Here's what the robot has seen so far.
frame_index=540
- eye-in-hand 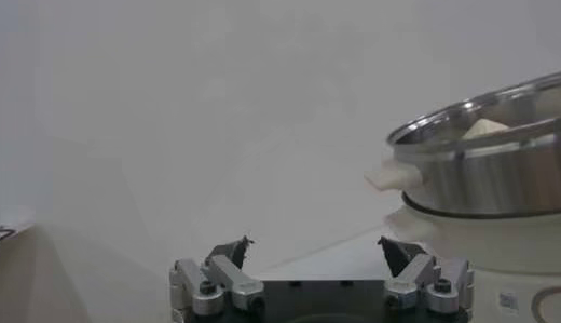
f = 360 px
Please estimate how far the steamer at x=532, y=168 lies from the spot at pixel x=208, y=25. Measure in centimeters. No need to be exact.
My estimate is 56 cm.
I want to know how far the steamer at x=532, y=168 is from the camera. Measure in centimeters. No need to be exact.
It's roughly 24 cm from the lens.
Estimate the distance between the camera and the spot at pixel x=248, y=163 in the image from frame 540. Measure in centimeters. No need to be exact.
About 69 cm.
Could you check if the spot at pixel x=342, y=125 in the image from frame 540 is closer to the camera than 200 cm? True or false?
true
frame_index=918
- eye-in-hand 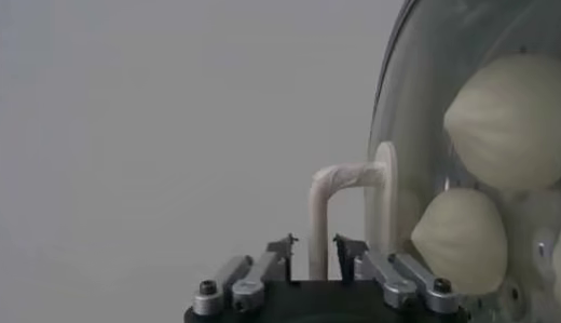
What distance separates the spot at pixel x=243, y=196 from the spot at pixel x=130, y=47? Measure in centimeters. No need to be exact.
29 cm
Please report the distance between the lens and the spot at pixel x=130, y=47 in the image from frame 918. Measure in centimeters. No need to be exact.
I'd estimate 56 cm.
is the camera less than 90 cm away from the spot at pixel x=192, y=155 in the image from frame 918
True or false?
true
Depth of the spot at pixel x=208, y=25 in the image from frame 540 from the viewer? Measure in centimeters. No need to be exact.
Looks like 64 cm.
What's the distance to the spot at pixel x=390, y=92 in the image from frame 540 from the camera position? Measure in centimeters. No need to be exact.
That's 70 cm.
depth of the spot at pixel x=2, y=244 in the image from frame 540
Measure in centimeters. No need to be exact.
That's 66 cm.
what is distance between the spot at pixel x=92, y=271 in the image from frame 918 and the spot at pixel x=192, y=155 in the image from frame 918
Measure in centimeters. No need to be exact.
22 cm or so.
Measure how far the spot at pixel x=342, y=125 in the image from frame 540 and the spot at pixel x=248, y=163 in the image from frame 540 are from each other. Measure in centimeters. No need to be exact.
20 cm or so.
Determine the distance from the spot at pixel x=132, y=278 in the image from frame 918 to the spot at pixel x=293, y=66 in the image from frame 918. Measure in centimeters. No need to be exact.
About 40 cm, straight-line.
